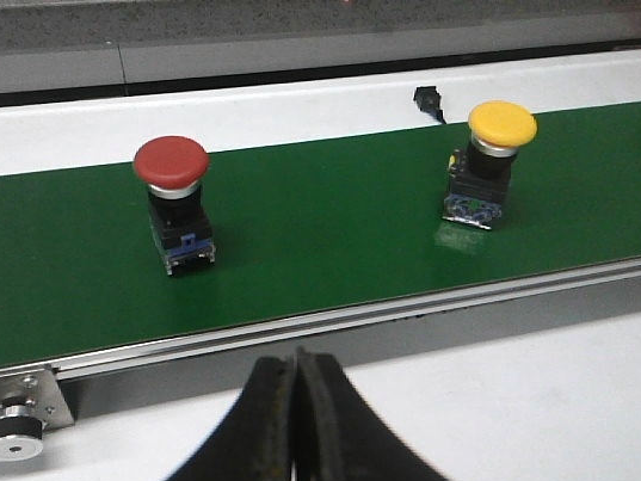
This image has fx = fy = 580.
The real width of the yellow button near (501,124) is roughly 3.6 centimeters.
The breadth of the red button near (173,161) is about 3.7 centimeters.
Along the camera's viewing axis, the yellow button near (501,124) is 33.4 centimeters out.
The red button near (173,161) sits 29.5 centimeters from the camera.
